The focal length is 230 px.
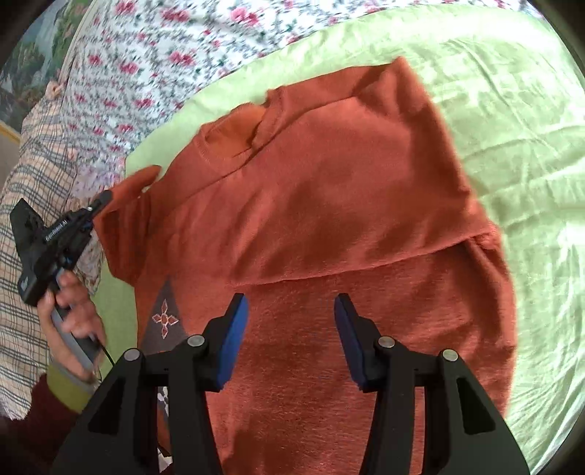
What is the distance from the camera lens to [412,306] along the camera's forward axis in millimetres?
123

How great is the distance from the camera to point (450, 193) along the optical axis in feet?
0.389

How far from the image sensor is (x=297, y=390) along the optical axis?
138 millimetres

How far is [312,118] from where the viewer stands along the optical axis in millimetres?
203

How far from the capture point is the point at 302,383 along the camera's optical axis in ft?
0.456

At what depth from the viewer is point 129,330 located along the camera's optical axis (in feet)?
1.094

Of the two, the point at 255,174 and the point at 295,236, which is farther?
the point at 255,174

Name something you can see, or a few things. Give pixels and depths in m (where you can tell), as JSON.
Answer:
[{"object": "orange shirt", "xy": [311, 205], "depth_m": 0.186}, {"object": "green sheet", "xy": [512, 128]}]

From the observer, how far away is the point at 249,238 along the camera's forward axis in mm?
217

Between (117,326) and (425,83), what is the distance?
0.646 meters

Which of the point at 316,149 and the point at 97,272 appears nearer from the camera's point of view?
the point at 316,149

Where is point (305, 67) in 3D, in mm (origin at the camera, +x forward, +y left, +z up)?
(233, -19, 229)

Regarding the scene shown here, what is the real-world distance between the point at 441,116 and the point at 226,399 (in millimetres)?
319

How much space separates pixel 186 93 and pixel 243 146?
0.747 ft

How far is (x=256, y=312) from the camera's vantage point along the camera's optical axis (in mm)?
185

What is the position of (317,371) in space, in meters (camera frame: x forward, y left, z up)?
(0.138, -0.019, -0.090)
